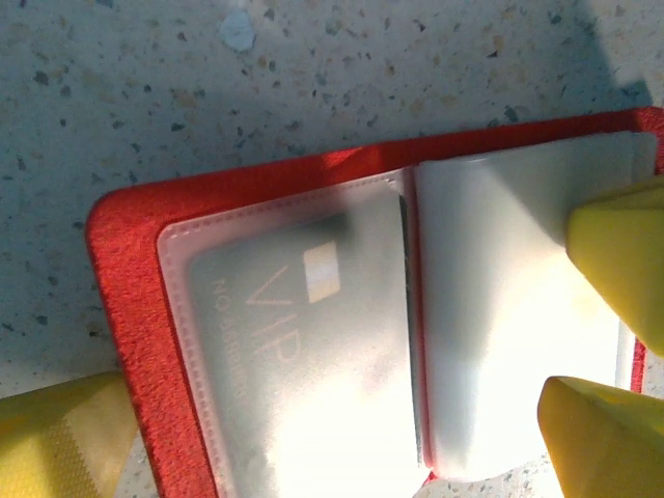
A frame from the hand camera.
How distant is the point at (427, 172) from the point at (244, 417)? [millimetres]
66
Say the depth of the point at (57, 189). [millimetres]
85
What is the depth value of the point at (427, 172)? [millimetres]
93
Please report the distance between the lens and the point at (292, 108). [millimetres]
93
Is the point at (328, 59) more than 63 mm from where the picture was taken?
yep
